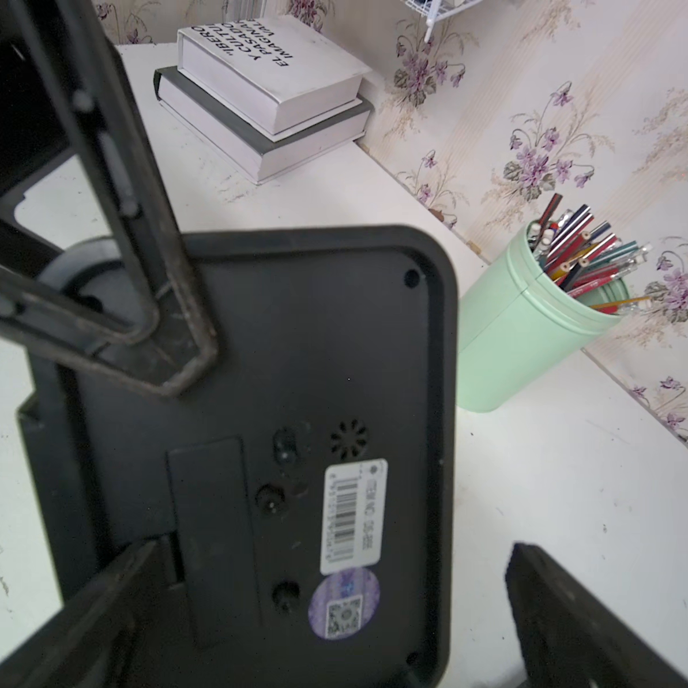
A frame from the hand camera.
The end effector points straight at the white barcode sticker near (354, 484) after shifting 0.6 centimetres to the right and 1.0 centimetres up.
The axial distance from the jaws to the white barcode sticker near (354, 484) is 1.5 centimetres.
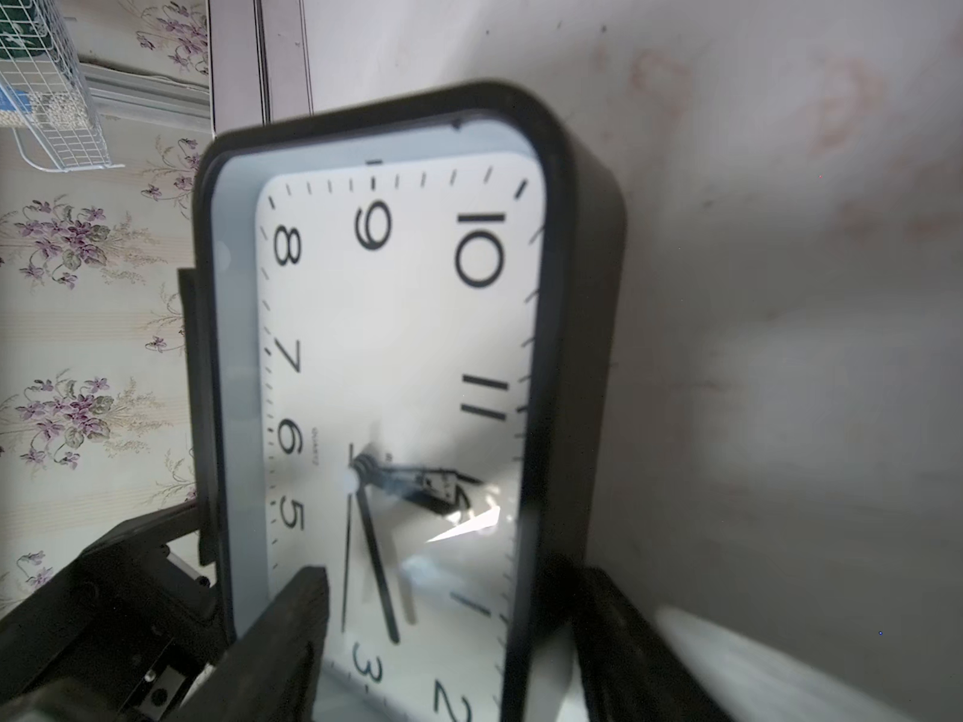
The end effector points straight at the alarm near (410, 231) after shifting 0.8 centimetres to the left and 7.2 centimetres up.
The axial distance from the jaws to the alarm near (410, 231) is 2.4 centimetres.
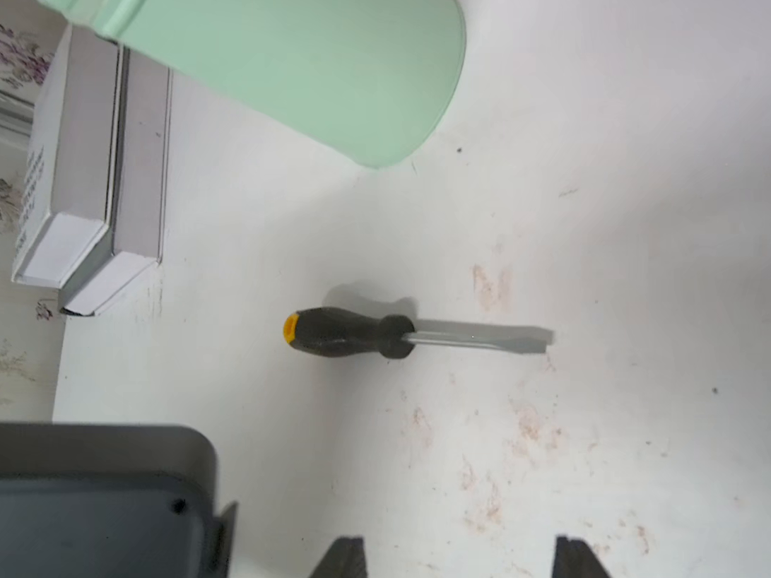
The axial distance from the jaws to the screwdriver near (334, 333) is 14.7 centimetres.
